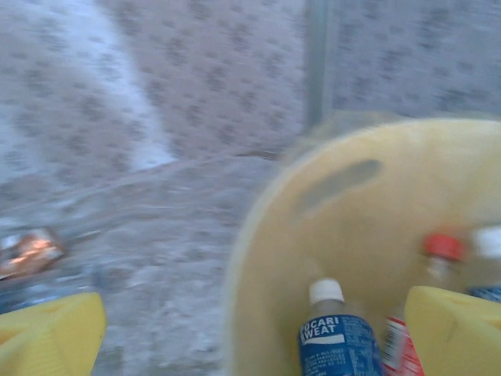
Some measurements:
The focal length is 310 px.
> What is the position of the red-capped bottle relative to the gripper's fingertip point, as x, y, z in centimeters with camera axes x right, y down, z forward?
(16.7, 1.9, 17.3)
